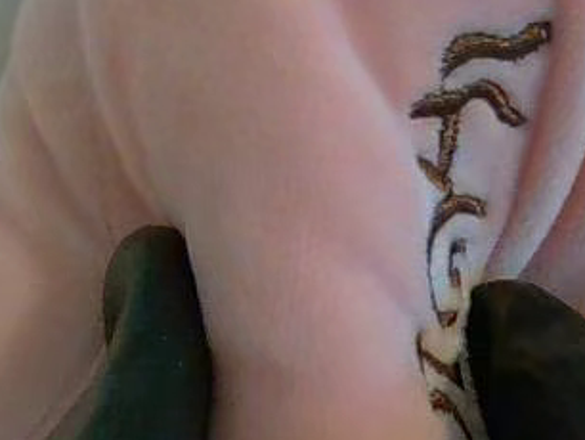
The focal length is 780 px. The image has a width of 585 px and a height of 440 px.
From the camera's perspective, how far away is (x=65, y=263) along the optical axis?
0.371ft

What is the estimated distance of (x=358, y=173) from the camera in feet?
0.245

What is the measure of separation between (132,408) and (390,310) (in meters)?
0.025

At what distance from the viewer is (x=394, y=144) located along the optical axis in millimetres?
78

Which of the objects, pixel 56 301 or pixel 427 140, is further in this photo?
pixel 56 301

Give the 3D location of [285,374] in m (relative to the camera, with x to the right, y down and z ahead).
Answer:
(-0.001, 0.014, 0.069)

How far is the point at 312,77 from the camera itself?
0.076 m

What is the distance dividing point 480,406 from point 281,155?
0.108ft

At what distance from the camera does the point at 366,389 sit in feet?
0.224

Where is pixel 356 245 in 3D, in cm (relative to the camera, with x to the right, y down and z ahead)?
(0.6, 0.3, 7.3)

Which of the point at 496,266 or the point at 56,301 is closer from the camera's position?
the point at 496,266

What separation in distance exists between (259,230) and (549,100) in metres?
0.036

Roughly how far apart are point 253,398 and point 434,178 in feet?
0.099

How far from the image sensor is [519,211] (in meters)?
0.089

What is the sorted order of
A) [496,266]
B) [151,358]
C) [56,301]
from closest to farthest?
1. [151,358]
2. [496,266]
3. [56,301]

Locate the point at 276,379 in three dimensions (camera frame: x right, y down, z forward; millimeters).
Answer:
(-1, 14, 69)

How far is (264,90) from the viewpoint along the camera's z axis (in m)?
0.076

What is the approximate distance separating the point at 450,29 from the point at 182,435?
0.157 feet

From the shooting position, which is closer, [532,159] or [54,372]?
[532,159]

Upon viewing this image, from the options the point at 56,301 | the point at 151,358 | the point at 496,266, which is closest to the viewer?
the point at 151,358

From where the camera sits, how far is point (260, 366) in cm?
7.0

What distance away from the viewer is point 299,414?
0.067 meters
